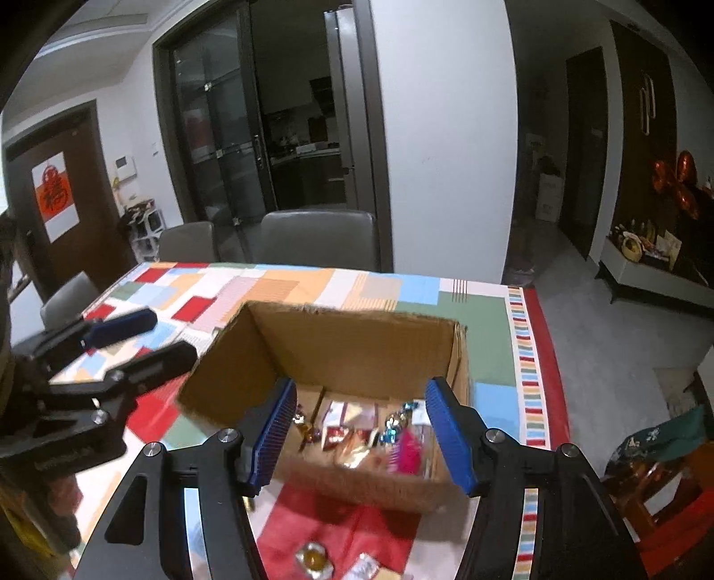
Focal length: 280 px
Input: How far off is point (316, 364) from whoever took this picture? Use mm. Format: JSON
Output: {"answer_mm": 324}
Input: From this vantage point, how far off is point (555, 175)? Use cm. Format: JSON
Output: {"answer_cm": 233.7}
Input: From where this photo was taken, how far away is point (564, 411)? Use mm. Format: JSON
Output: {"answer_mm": 278}
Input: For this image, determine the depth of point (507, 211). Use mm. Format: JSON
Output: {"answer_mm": 1100}
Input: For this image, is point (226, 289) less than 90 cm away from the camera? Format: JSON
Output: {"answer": true}
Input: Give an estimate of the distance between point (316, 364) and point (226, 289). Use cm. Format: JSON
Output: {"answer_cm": 42.8}
